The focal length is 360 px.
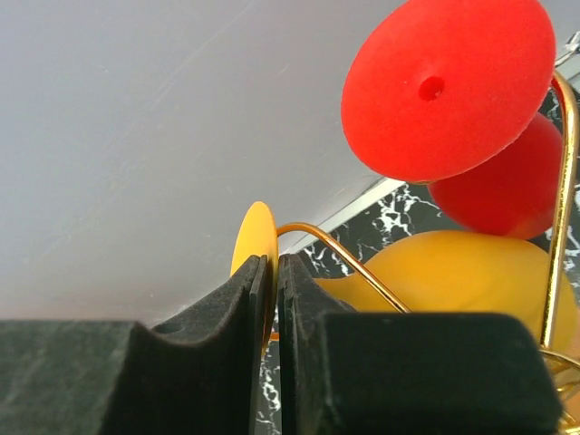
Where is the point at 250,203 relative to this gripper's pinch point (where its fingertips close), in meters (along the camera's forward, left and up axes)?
(0.340, 0.047, 0.041)

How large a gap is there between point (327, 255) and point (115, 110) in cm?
34.2

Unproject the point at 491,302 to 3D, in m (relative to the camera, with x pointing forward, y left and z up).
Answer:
(0.152, -0.086, -0.035)

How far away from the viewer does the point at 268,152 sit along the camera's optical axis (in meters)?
0.419

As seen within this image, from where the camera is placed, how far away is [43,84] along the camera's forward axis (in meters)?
0.281

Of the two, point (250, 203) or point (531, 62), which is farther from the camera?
point (250, 203)

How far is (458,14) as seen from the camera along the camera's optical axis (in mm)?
126

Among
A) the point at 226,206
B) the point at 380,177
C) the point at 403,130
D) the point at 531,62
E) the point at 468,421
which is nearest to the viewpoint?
the point at 468,421

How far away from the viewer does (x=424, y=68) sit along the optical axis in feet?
0.439

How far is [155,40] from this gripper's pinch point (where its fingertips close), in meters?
0.228

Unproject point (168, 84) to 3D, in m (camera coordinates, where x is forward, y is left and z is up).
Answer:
(0.313, 0.108, 0.120)

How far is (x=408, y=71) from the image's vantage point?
138 millimetres

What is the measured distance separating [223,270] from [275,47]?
403mm

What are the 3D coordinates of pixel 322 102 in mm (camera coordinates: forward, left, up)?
(382, -34, 126)

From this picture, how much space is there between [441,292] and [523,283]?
0.118 feet

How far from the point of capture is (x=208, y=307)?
0.086 metres

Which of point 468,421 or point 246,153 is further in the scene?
point 246,153

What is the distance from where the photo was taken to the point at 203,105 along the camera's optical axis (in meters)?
0.341

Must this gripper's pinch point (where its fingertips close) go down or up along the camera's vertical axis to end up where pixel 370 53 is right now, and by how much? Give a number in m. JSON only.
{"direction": "up", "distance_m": 0.088}

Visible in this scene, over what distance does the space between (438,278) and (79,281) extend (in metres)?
0.531

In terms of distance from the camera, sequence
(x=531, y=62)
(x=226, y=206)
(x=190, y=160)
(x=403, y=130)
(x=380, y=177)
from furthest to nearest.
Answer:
(x=380, y=177), (x=226, y=206), (x=190, y=160), (x=403, y=130), (x=531, y=62)

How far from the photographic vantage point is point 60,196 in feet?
1.248

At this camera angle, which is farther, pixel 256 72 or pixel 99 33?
pixel 256 72

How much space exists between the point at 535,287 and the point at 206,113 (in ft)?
0.997

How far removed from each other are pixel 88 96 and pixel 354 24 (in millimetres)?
241

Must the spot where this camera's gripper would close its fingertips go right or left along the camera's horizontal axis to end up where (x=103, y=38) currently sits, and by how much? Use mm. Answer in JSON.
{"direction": "left", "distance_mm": 133}

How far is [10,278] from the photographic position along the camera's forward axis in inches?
18.48
